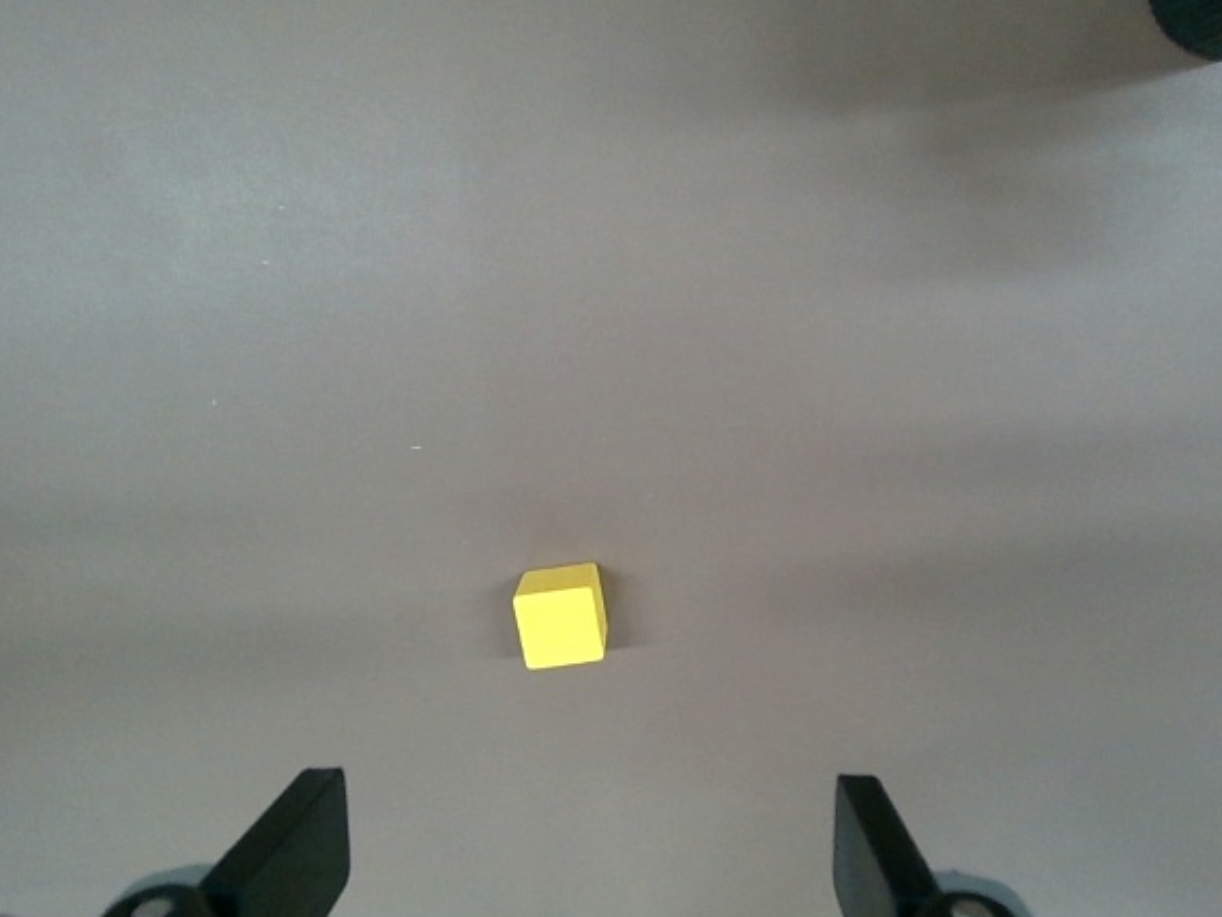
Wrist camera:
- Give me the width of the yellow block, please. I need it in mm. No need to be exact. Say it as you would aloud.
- fifty-four millimetres
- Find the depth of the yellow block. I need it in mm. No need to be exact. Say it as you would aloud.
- four hundred ninety-six millimetres
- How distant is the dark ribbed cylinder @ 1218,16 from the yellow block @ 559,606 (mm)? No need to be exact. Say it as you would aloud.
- four hundred seventy-three millimetres
